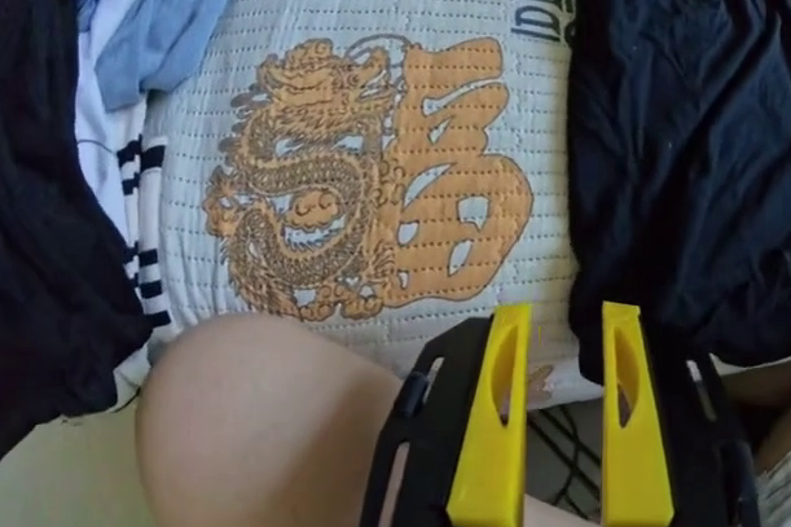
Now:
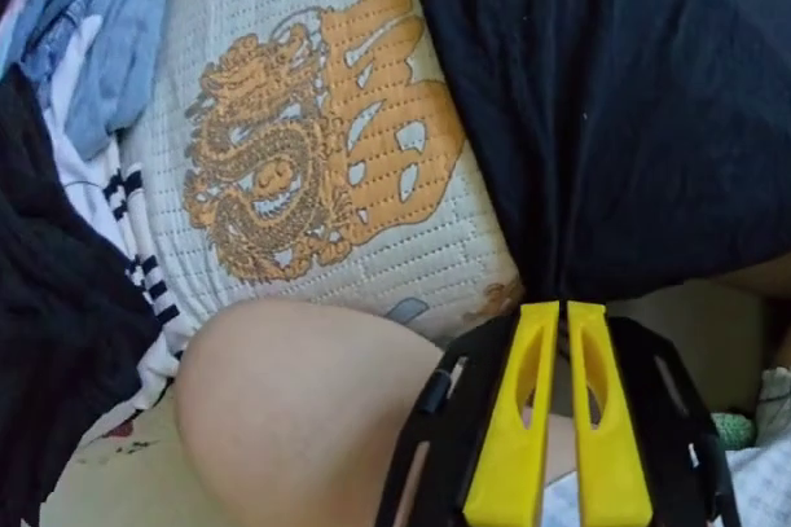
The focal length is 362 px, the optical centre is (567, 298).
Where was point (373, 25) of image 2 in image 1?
[458, 79]
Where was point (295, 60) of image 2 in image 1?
[368, 87]
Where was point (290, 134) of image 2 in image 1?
[344, 166]
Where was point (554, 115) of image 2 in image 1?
[610, 220]
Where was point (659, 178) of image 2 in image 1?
[686, 295]
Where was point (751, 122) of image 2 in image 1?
[772, 252]
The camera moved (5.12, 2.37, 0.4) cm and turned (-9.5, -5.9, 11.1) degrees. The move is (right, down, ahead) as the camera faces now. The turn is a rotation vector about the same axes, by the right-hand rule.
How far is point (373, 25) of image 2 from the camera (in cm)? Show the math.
In image 1: (458, 79)
Lens distortion: too large to triangulate
Depth ≈ 18.6 cm
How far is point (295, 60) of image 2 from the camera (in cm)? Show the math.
In image 1: (368, 87)
Lens distortion: too large to triangulate
Depth ≈ 17.1 cm
